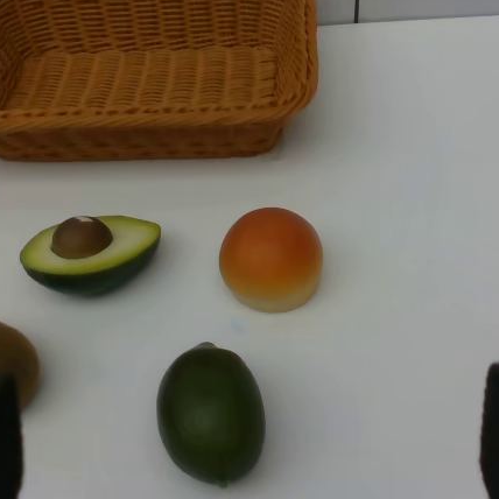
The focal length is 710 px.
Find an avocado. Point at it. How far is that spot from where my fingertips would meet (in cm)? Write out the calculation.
Where the fingertips would meet: pixel (248, 397), depth ≈ 12.0 cm
Avocado: pixel (209, 405), depth ≈ 35.3 cm
Ahead = object depth - fingertip depth = 35.3 - 12.0 = 23.3 cm
Right of the fingertips ≈ -1.5 cm
Down from the fingertips ≈ 6.2 cm
Distance = √(ahead² + right² + down²) = √(23.3² + (-1.5)² + 6.2²) = 24.2 cm
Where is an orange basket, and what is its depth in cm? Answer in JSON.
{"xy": [156, 68], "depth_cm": 65.9}
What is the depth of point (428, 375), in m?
0.423
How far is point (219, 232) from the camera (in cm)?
50.9
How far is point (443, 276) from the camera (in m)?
0.471
